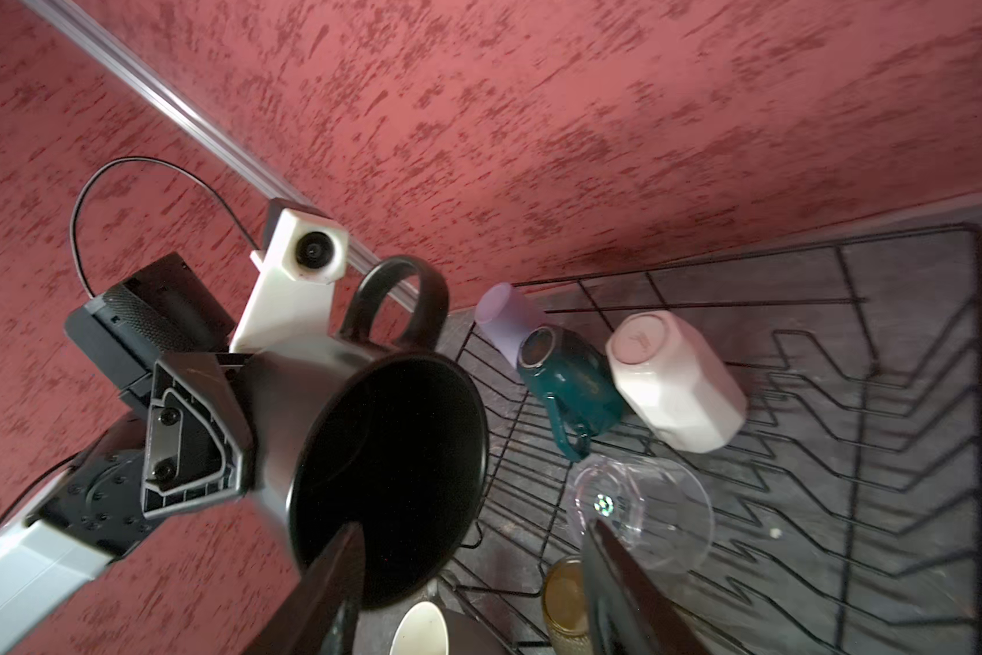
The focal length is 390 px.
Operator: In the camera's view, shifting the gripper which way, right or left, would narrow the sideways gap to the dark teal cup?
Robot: right
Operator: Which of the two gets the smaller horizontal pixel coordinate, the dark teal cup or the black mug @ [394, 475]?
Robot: the black mug
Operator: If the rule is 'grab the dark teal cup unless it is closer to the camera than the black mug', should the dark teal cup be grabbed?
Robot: yes
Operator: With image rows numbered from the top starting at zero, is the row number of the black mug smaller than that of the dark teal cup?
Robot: no
